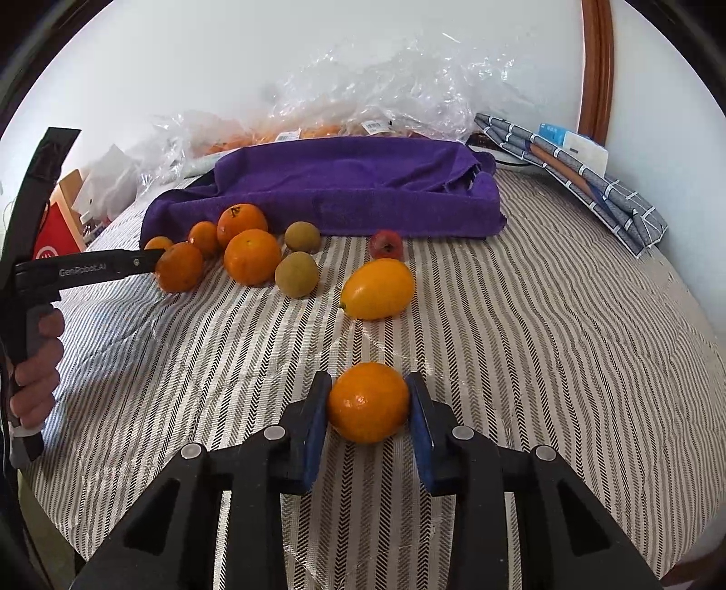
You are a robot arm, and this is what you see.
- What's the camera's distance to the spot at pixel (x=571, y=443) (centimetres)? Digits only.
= 9.6
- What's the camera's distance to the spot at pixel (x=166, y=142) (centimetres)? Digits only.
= 33.6
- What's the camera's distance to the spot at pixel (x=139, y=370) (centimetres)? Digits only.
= 13.2
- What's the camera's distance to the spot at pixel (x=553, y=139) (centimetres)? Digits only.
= 32.6
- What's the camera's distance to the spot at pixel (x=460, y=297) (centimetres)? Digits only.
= 16.9
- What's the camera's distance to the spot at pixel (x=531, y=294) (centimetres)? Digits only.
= 16.8
